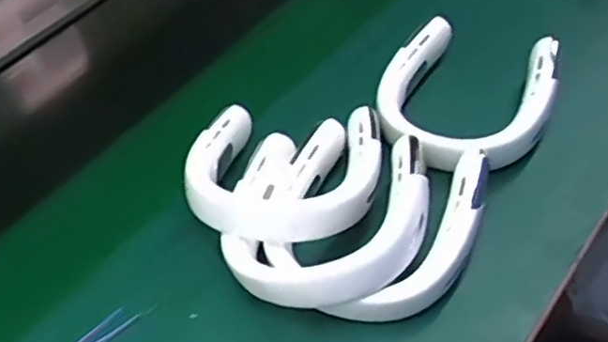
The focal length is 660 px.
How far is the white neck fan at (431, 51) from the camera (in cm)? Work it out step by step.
Edges: (377, 91), (557, 91)
Physical size ≈ 20.0 cm
Size in pixels = 557 - 377 = 180 px
Depth = focal length * physical size / size in pixels = 660 * 20.0 / 180 = 73.3 cm
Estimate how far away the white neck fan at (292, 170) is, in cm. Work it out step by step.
Edges: (184, 174), (379, 174)
Physical size ≈ 19.3 cm
Size in pixels = 379 - 184 = 195 px
Depth = focal length * physical size / size in pixels = 660 * 19.3 / 195 = 65.3 cm
